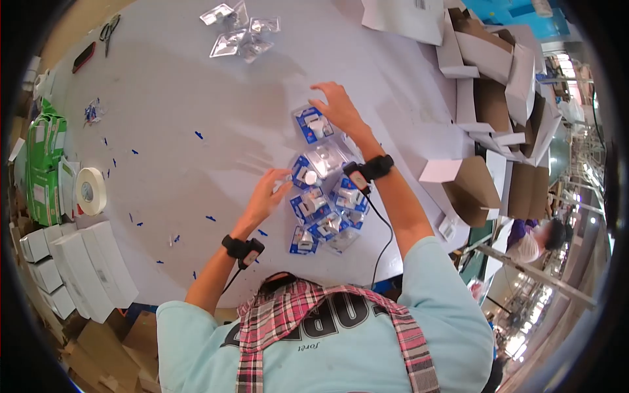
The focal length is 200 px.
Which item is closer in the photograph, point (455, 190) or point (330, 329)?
point (330, 329)

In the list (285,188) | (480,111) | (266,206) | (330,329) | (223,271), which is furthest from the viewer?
(480,111)

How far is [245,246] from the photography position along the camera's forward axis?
370 mm

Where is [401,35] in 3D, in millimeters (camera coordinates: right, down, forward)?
(297, -503, 472)

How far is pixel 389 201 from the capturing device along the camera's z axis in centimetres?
35.5

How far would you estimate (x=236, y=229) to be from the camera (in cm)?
36.2

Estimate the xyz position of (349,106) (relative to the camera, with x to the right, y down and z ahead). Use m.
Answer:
(0.075, -0.163, 0.373)

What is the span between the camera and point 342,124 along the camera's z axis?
35.8cm

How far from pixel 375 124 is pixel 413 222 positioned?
0.326 meters

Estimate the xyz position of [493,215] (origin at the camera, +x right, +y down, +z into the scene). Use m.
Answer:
(0.814, 0.120, 0.622)

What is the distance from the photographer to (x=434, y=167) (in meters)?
0.605

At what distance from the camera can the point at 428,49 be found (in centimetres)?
52.2

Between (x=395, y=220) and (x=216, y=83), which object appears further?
(x=216, y=83)

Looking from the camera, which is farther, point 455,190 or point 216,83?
point 455,190

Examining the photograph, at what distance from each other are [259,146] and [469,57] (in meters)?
0.744

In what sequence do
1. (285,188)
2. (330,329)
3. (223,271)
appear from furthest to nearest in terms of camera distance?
(285,188) > (223,271) > (330,329)

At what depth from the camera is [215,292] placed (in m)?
0.310

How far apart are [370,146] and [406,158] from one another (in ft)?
0.953

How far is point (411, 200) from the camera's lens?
333 millimetres

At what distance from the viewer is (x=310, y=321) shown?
229 mm

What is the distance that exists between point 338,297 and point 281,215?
300 mm

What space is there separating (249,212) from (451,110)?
772 mm

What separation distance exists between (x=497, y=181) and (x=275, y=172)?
945 mm
